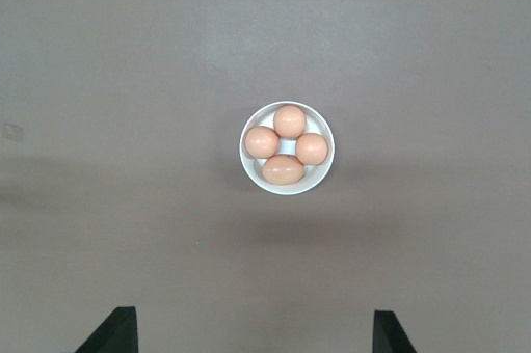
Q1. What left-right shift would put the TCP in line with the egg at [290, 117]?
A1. 20mm to the right

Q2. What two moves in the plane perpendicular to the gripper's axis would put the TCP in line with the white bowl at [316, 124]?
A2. 55mm to the right and 80mm up

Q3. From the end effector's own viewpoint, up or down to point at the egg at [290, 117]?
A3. Up

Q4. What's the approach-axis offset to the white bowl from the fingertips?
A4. 371mm

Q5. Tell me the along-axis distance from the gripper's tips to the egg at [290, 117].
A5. 344mm

